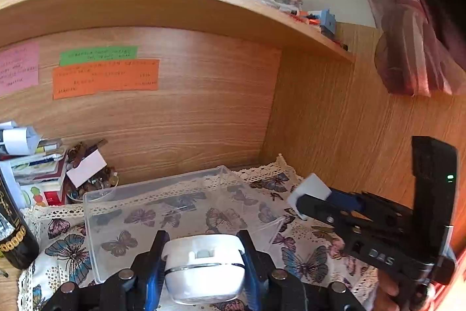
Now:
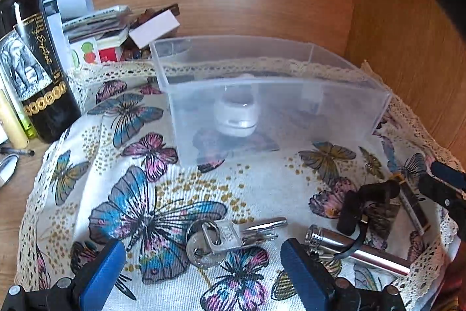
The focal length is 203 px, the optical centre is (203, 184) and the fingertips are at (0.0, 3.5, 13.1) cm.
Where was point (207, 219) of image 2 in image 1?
out of view
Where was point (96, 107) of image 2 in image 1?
[50, 247]
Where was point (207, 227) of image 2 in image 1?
out of view
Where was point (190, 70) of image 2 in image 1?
[118, 206]
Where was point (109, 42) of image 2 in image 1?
[51, 185]
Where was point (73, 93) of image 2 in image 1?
[29, 228]
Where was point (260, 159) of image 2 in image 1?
[167, 301]
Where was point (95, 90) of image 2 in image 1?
[46, 225]
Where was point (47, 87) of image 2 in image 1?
[12, 234]
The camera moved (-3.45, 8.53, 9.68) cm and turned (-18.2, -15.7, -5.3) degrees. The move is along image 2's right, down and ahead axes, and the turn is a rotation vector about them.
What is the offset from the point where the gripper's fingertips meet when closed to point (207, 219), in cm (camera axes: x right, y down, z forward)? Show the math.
Match in image 1: out of view, so can't triangulate
Depth ≈ 13.6 cm
Right of the camera = (x − centre x) × depth / focal length = (207 − 203) × 13.6 / 203 = 0.3 cm
Down from the camera = (y − centre y) × depth / focal length = (219 − 184) × 13.6 / 203 = 2.3 cm
Offset = (right, down, depth) − fingertips = (0.3, 2.3, 13.6) − (0.0, 3.5, 13.1) = (0.3, -1.2, 0.5) cm
Would closing now pinch that exact spot? maybe
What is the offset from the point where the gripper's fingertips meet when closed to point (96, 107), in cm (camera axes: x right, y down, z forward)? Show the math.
Match in image 1: (50, 247)
Lens distortion: too large to triangulate
Depth ≈ 20.9 cm
Right of the camera ≈ -13.1 cm
Down from the camera ≈ -9.4 cm
Offset = (right, down, depth) − fingertips = (-13.1, -9.4, 20.9) − (0.0, 3.5, 13.1) = (-13.1, -12.9, 7.8) cm
Would closing now pinch that exact spot? no
